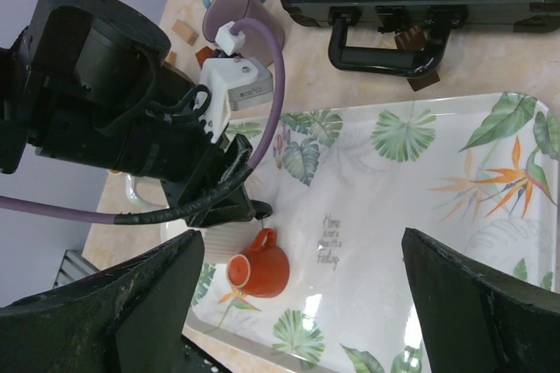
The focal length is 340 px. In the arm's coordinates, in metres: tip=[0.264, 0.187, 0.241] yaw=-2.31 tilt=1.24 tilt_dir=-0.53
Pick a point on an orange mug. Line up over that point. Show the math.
Orange mug: at (257, 268)
Where the gripper would land: (424, 269)
Offset right in the image ≈ -0.173 m
Offset up in the image ≈ 0.006 m
Image right, in the arm's axes = (cos(yaw), sin(yaw)) = (cos(-2.31), sin(-2.31)) = (-0.674, -0.739)
Image up, in the arm's axes = (-sin(yaw), cos(yaw)) = (0.739, -0.674)
Move = offset right * image right + offset up * image up = -0.173 * (-0.674, -0.739) + 0.006 * (0.739, -0.674) = (0.121, 0.124) m
Target = tip + move = (0.264, 0.187) + (0.121, 0.124) = (0.385, 0.311) m
Distance to move = sqrt(0.121^2 + 0.124^2) = 0.173 m
Lined up before moving (within 0.02 m)? 0.173 >= 0.02, so no
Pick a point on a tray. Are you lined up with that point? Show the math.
Tray: at (438, 166)
Where the gripper would land: (424, 269)
Offset right in the image ≈ 0.025 m
Offset up in the image ≈ 0.101 m
Image right, in the arm's axes = (cos(yaw), sin(yaw)) = (cos(-2.31), sin(-2.31)) = (-0.674, -0.739)
Image up, in the arm's axes = (-sin(yaw), cos(yaw)) = (0.739, -0.674)
Move = offset right * image right + offset up * image up = 0.025 * (-0.674, -0.739) + 0.101 * (0.739, -0.674) = (0.058, -0.087) m
Target = tip + move = (0.264, 0.187) + (0.058, -0.087) = (0.322, 0.100) m
Distance to move = sqrt(0.058^2 + (-0.087)^2) = 0.105 m
Lined up (within 0.02 m)? 0.105 >= 0.02, so no
